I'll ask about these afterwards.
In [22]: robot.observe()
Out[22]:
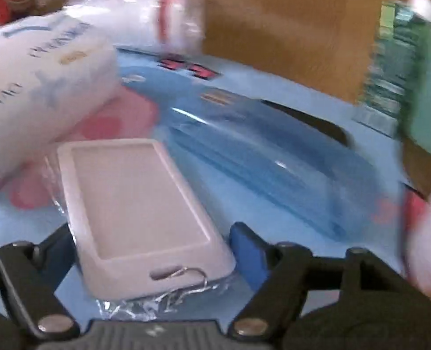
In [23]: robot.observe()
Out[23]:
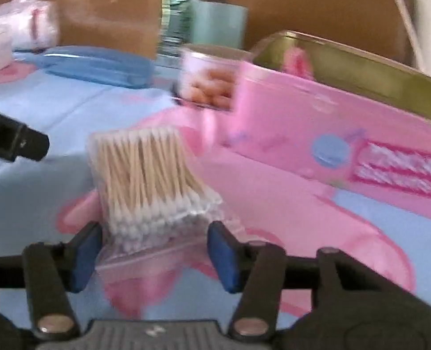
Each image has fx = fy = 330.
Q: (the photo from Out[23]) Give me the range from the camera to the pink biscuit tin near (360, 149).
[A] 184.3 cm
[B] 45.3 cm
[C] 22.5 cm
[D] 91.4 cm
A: C
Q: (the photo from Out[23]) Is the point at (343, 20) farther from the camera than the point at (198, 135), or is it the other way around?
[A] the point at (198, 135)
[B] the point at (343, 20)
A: B
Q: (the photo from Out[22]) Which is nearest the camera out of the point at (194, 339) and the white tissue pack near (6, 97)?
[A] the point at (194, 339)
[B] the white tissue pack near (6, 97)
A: A
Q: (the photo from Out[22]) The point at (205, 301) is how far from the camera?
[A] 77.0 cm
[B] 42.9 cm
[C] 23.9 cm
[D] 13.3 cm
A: D
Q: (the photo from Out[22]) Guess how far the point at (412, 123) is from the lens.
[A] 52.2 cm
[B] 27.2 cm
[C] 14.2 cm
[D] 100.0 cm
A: B
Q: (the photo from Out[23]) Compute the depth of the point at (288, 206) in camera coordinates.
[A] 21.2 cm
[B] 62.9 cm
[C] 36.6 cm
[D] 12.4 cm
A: A
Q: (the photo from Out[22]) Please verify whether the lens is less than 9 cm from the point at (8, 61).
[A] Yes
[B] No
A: B
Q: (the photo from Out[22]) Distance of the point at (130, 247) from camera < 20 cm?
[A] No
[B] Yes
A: B
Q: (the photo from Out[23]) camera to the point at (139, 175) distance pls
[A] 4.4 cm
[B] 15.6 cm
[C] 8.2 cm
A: B
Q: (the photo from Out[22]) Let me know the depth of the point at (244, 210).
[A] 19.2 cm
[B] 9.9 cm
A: A
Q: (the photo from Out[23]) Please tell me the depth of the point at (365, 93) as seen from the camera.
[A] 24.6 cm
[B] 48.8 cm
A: B
